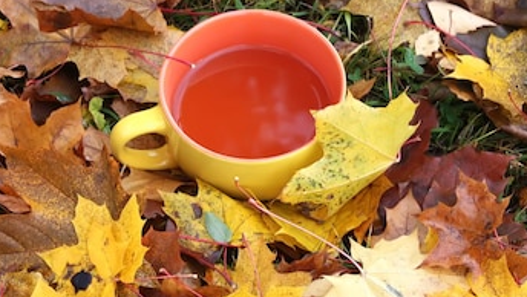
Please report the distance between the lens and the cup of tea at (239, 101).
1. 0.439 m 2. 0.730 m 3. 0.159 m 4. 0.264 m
2
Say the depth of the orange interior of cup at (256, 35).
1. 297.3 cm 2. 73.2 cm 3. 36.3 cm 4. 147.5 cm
2
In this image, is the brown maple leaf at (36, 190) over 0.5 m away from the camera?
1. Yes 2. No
1
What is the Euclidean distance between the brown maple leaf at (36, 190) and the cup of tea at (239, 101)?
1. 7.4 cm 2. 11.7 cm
2
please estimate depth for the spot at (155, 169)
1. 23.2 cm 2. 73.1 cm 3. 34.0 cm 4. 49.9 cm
2
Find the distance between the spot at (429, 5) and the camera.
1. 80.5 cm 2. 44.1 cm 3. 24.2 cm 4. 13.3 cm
1
